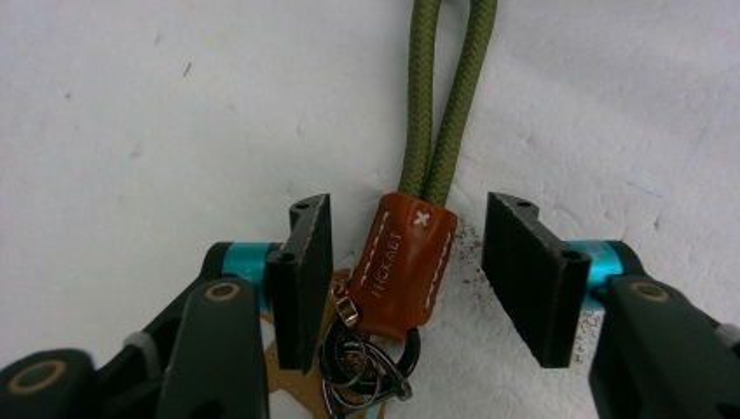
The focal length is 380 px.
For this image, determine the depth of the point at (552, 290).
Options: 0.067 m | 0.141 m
0.067 m
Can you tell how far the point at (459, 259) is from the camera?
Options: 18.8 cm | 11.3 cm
11.3 cm
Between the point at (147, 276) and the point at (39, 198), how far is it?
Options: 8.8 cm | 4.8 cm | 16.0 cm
4.8 cm
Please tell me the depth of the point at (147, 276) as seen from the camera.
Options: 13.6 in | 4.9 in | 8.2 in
4.9 in
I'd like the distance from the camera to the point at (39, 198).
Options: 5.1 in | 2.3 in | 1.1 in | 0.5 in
5.1 in
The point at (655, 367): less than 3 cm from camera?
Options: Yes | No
No
